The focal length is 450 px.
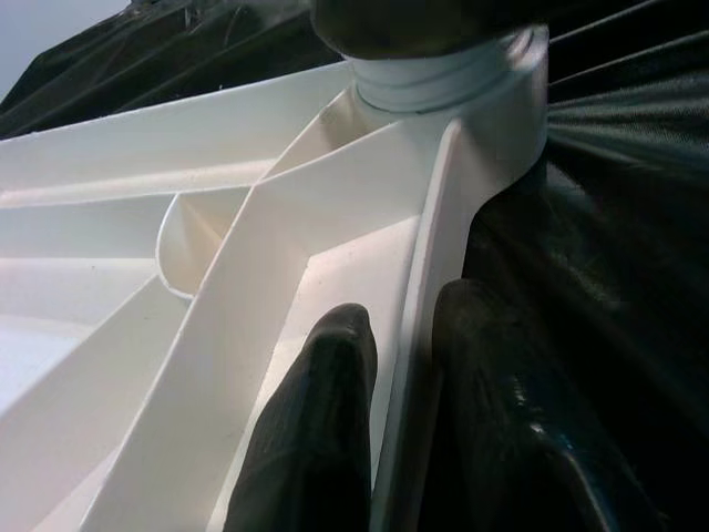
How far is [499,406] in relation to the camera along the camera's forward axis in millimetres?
62

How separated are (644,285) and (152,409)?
0.125 m

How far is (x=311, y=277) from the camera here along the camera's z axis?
0.160 m

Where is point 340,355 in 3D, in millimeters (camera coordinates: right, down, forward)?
(-3, 15, 74)

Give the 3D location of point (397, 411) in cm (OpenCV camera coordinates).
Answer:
(0.7, 2.8, 8.4)

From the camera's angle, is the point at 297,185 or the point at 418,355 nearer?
the point at 418,355

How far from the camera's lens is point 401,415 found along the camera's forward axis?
83mm

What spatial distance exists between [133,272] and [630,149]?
0.204 m

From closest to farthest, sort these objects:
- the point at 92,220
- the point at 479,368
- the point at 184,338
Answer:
the point at 479,368, the point at 184,338, the point at 92,220

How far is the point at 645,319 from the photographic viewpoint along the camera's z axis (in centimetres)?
10.6

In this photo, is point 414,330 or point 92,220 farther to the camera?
point 92,220

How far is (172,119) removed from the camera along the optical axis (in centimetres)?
21.6

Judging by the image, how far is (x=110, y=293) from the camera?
20.0cm

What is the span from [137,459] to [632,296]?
125mm

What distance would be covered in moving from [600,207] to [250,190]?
108 mm

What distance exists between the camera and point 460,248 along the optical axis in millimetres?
126

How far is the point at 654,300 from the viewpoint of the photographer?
0.109 meters

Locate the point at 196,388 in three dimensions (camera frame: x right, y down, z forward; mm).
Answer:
(-43, 33, 116)

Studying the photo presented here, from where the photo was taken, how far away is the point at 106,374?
0.147 m

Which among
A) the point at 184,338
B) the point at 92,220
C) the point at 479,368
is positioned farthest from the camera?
the point at 92,220

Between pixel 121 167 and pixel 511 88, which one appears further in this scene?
pixel 121 167

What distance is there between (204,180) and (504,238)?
152 millimetres
